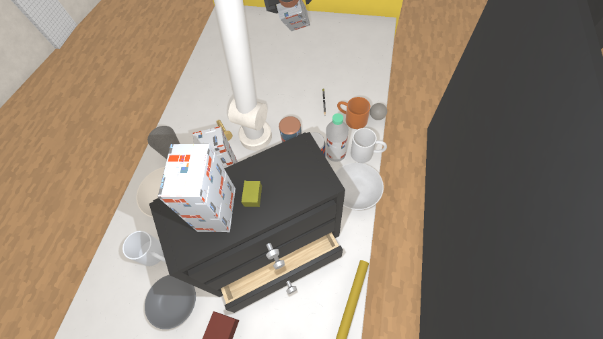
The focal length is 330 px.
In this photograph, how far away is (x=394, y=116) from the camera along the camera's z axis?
2.031 m

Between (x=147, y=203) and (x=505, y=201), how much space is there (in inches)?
39.62

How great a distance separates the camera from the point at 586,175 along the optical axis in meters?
0.580

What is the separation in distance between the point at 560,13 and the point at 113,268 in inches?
50.93

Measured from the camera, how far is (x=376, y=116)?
1.088m

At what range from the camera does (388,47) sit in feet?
4.195

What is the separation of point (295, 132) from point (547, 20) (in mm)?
677

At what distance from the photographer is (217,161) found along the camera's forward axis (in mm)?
565

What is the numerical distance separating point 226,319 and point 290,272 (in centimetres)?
20.0

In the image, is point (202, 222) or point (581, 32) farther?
point (581, 32)

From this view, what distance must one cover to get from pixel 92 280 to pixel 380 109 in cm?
99.6

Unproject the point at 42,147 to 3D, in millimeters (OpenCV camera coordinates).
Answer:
(-1633, -138, 2090)

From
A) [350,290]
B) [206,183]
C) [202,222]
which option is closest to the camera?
[206,183]

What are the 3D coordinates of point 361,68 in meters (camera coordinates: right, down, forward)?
(0.224, -0.374, 1.237)

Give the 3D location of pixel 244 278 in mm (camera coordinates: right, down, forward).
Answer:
(-153, 292, 891)

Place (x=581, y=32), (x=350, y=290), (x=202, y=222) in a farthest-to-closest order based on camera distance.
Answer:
(x=350, y=290)
(x=581, y=32)
(x=202, y=222)

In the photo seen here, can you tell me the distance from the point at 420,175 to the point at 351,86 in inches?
33.86

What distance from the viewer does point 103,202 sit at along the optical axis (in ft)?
6.176

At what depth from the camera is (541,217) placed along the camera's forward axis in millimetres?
694

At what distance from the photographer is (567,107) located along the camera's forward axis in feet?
2.172

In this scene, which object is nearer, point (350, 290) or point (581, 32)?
point (581, 32)

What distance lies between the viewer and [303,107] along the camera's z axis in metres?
1.169
